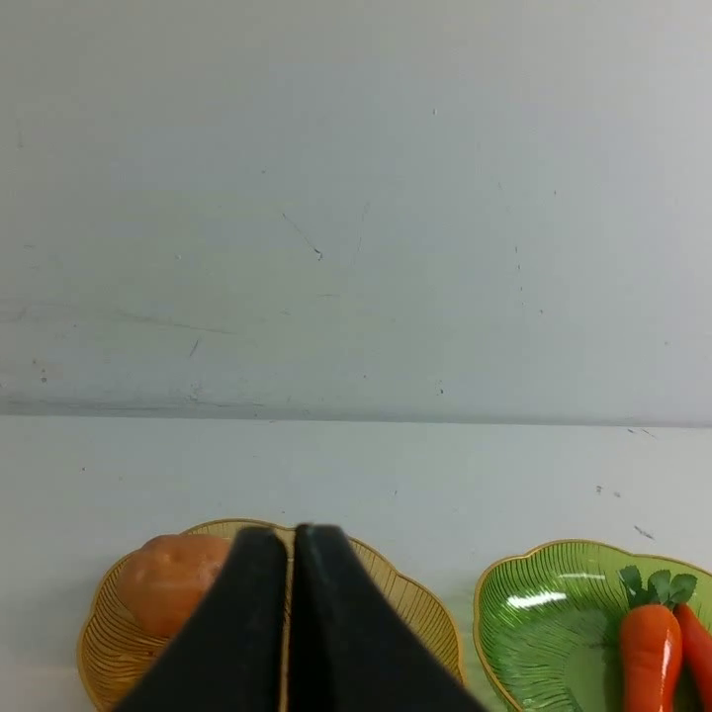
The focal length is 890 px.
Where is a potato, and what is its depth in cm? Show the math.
Position in the image: (169, 583)
Edges: (135, 620), (194, 534)
Apparent size = sqrt((194 - 135)**2 + (620 - 534)**2) = 104 px
Real size ~ 6.8 cm
Distance = focal length * real size / apparent size = 890 * 6.8 / 104 = 58.2 cm
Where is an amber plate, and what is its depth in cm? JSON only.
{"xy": [418, 604], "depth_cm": 61.5}
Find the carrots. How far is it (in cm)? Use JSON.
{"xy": [650, 652], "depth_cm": 61.5}
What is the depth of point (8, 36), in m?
0.714
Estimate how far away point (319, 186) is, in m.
0.813
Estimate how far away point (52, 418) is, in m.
0.856
